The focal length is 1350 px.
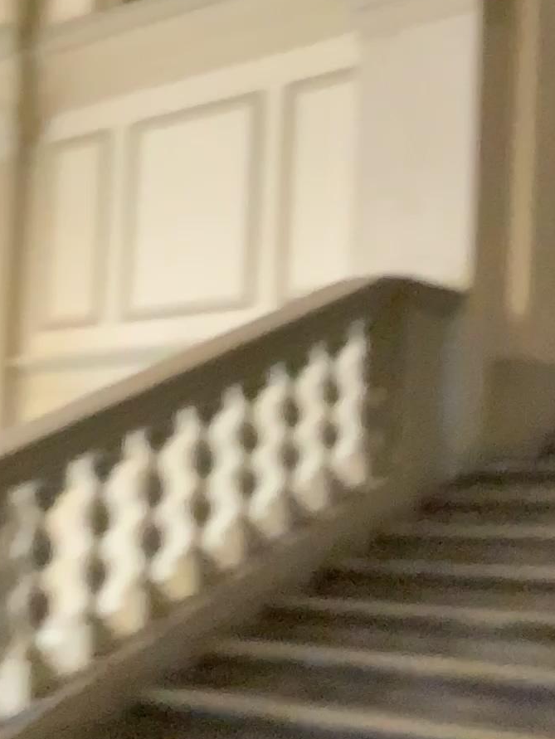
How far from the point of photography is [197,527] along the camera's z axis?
16.3 ft

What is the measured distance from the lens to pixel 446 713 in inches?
150

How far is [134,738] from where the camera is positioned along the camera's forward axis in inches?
164

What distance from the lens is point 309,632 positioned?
473cm

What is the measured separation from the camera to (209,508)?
5.01m

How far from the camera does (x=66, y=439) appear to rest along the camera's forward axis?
453 centimetres
